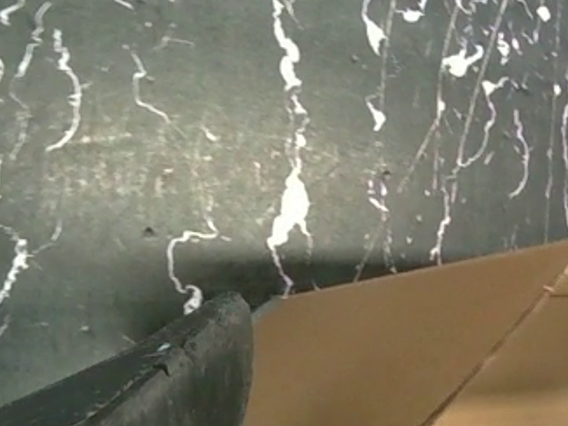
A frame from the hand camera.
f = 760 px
**How far off is the surface at (95, 318) from whoever took this picture? [mm]**
Roughly 276 mm.

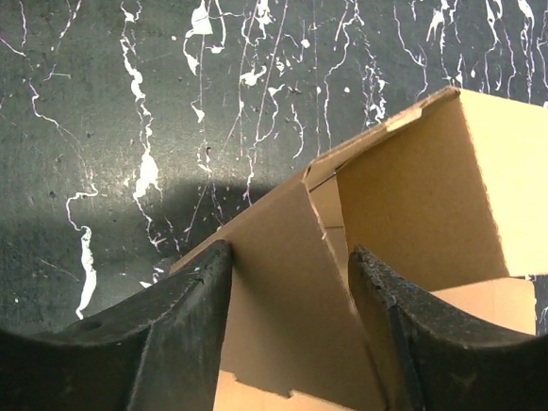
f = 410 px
**How far off is the surface at (189, 70) from whoever took this picture? [mm]**
Roughly 270 mm.

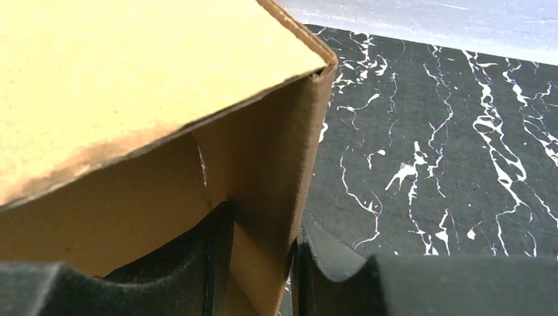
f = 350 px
**How far off is the surface at (332, 21) from whoever took this picture? [mm]**
Roughly 432 mm.

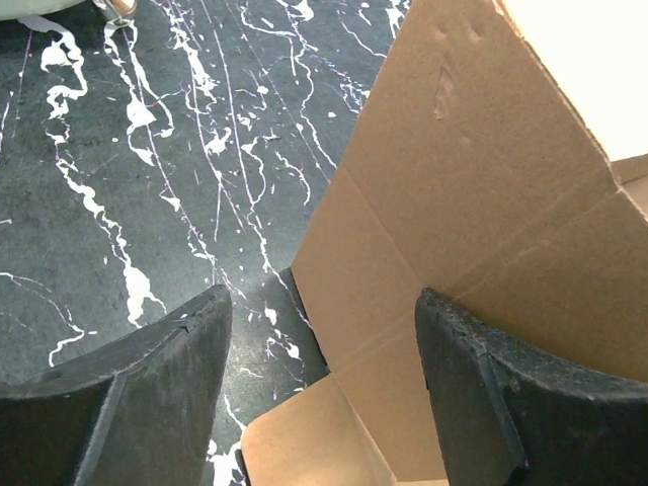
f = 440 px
**How far off is the surface at (530, 376) from whoever took this picture? [mm]**
Roughly 75 mm.

